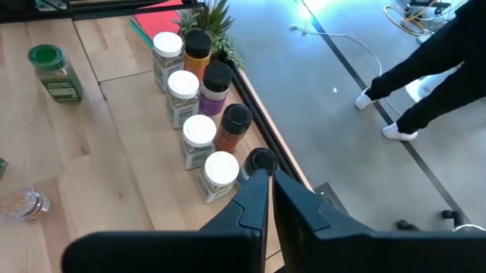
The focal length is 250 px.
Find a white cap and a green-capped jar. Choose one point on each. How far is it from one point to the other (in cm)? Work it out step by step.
White cap: pixel (168, 41), depth ≈ 39.5 cm
Green-capped jar: pixel (56, 74), depth ≈ 38.9 cm
Difference in the image plane ≈ 18.6 cm
Depth difference = 39.5 - 38.9 = 0.6 cm
Total distance = √(difference in the image plane² + depth difference²) = √(18.6² + 0.6²) = 18.6 cm
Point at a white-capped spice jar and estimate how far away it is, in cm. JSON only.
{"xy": [183, 99], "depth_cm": 37.4}
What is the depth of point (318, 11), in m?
2.238
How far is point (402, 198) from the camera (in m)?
1.517
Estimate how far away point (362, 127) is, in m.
1.711
